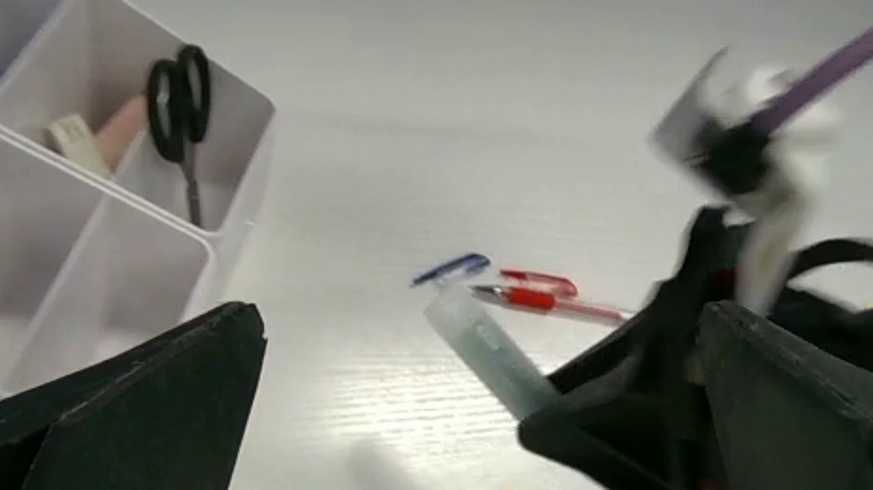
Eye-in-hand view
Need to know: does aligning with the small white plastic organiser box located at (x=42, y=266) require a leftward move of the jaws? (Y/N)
Y
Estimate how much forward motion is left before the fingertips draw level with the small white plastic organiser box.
About 12.8 cm
